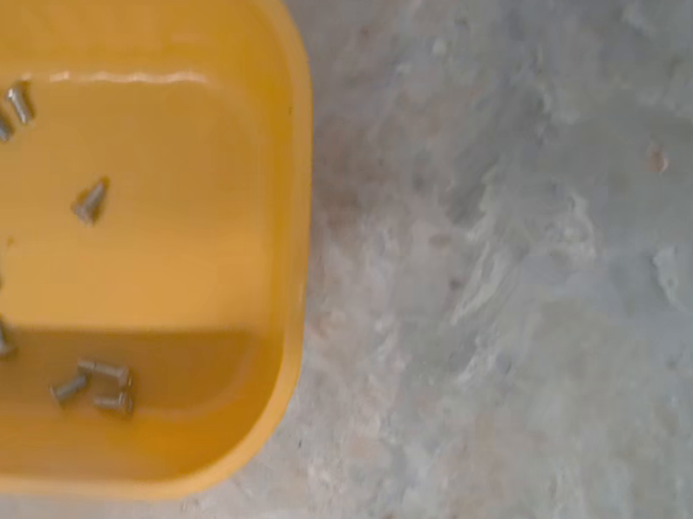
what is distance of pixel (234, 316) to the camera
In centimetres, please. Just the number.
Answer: 24.2
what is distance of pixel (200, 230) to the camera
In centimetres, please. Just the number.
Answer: 24.4
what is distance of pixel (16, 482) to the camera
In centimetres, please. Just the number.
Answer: 16.7
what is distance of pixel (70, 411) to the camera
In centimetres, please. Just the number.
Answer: 23.0
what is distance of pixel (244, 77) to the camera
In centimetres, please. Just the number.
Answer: 24.1
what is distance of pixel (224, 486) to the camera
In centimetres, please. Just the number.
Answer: 23.9
